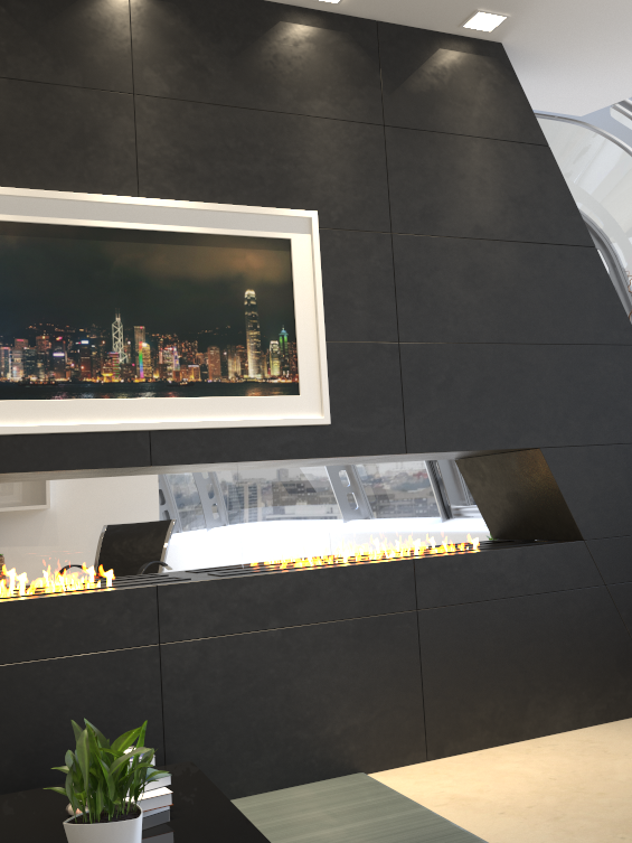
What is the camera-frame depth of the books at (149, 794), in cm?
270.2
